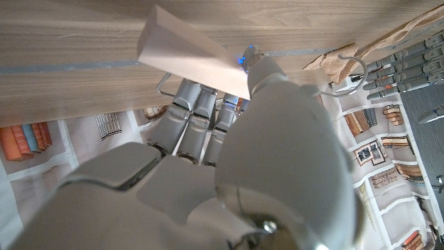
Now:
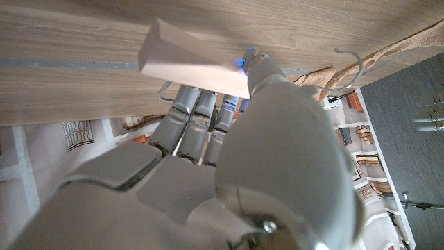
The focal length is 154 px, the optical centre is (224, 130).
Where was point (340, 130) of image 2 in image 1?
[364, 111]
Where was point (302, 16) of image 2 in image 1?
out of view
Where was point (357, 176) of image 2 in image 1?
[381, 159]
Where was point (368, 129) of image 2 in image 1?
[398, 109]
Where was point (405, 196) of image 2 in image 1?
[440, 180]
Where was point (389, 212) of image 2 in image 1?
[417, 196]
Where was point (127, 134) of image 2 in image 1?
[149, 123]
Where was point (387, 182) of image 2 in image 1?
[416, 166]
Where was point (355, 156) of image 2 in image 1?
[380, 138]
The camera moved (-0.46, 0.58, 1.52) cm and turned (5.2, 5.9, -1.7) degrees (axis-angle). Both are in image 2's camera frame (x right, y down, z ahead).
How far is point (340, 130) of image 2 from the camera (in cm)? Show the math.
Same point in image 1: (364, 111)
Lens distortion: small
Corrected for the turn = (364, 111) rotated by (-5.2, -5.9, 1.7) degrees = (337, 130)
Disparity in x = 337 - 340 = -3 px, too small to triangulate
Estimated depth ~ 89.5 cm
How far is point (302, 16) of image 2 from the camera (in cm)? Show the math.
Same point in image 1: out of view, so can't triangulate
Estimated depth ~ 24.4 cm
